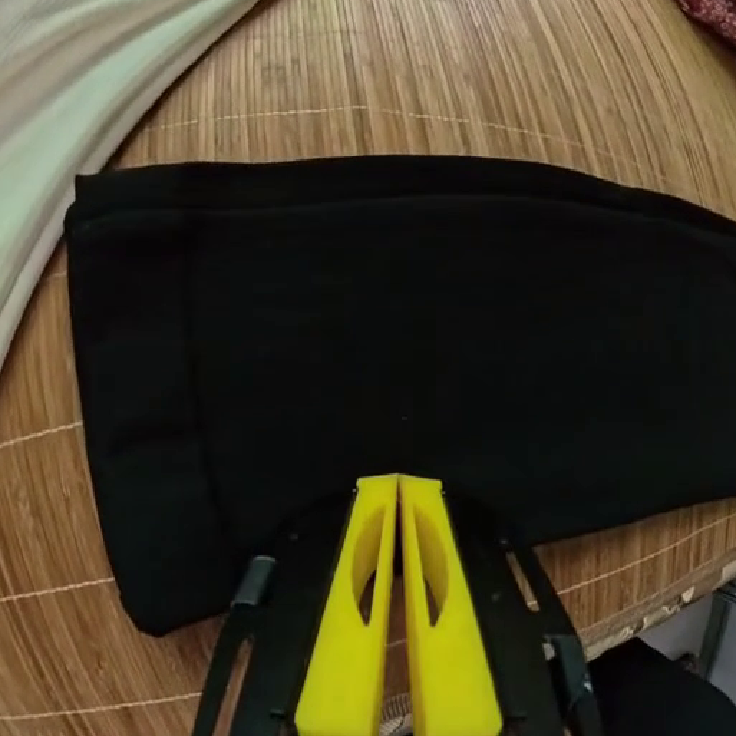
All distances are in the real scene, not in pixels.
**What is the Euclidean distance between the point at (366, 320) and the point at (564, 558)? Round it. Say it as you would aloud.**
fifteen centimetres

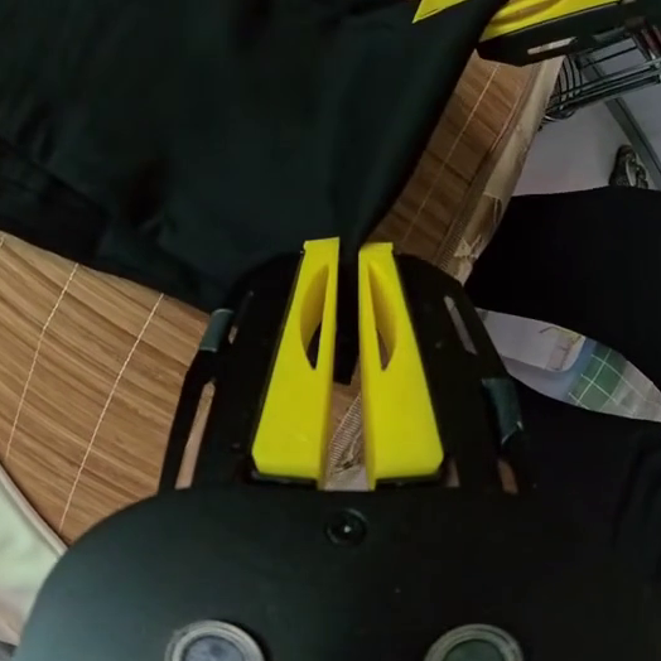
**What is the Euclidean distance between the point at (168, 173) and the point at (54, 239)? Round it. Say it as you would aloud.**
nine centimetres

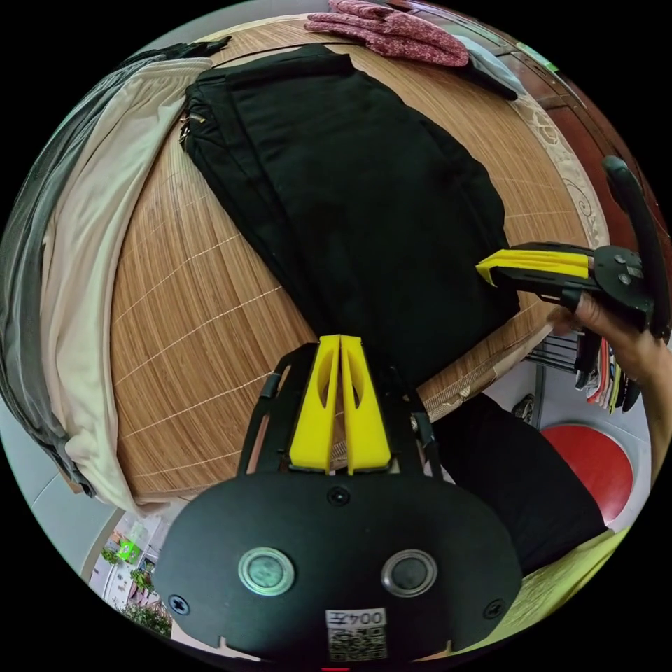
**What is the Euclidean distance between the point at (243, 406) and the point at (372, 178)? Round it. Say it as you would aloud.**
twenty-four centimetres

